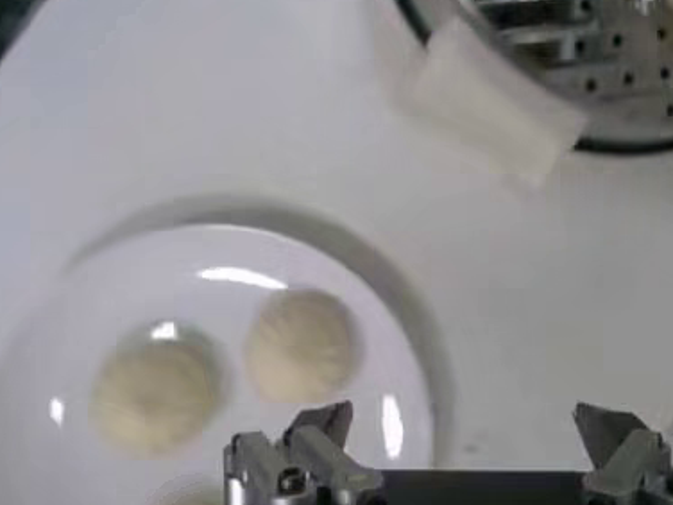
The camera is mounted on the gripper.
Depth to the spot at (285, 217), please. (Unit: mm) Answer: 470 millimeters.
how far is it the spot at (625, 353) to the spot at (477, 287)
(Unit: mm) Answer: 145 millimeters.
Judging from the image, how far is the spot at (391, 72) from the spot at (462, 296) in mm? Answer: 186 millimeters.
